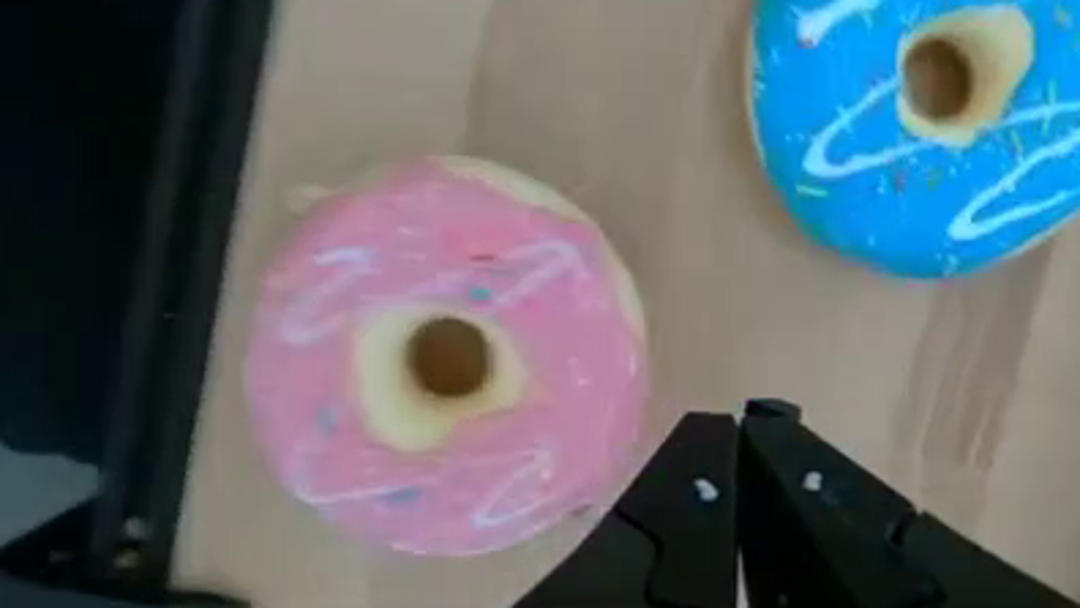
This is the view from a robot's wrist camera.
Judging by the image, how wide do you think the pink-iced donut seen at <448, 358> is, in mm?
Approximately 77 mm.
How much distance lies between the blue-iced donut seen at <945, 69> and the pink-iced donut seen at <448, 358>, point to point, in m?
Somewhere around 0.120 m.
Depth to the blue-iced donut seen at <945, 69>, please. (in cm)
The blue-iced donut seen at <945, 69> sits about 18.4 cm away.
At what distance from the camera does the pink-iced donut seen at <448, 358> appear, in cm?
Looks like 18.9 cm.
